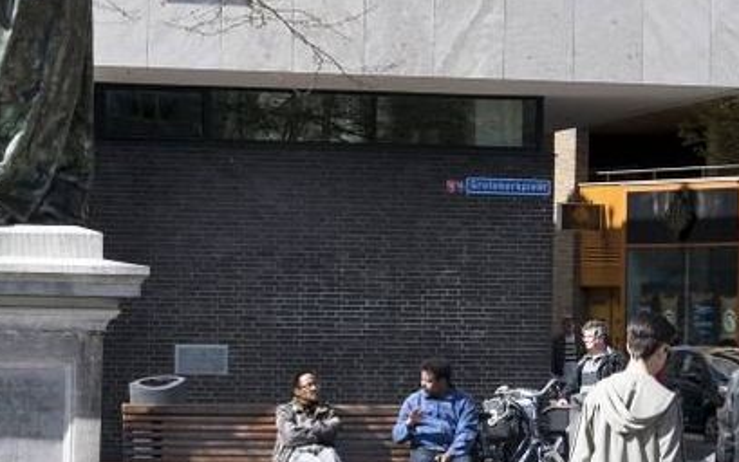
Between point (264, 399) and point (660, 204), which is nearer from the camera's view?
point (264, 399)

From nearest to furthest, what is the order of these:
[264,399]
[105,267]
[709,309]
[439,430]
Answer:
[105,267] → [439,430] → [264,399] → [709,309]

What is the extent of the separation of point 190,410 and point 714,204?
34646 mm

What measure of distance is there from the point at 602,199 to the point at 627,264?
178 centimetres

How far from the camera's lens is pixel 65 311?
9.33 meters

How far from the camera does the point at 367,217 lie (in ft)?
94.8

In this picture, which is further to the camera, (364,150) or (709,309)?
(709,309)

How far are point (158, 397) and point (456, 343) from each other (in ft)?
24.5

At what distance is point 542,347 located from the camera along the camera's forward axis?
96.0ft

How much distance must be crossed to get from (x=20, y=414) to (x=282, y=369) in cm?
1923

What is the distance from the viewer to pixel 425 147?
29.1 m

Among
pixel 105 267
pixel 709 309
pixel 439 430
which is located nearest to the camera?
pixel 105 267

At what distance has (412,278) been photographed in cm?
2892

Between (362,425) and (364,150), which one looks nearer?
(362,425)

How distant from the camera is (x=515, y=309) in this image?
95.3 ft

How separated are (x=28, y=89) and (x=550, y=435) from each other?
1207cm

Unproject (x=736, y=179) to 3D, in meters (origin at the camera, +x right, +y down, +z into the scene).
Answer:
(7.71, -1.09, 51.92)

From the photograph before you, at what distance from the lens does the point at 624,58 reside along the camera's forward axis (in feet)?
90.1

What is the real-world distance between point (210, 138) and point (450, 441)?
10499 mm

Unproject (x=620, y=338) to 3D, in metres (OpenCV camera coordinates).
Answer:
(5.46, 2.34, 53.90)

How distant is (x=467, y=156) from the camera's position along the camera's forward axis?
29.2 metres

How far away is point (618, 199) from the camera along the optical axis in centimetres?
5572

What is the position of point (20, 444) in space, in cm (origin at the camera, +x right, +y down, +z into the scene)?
(-129, 80, 937)
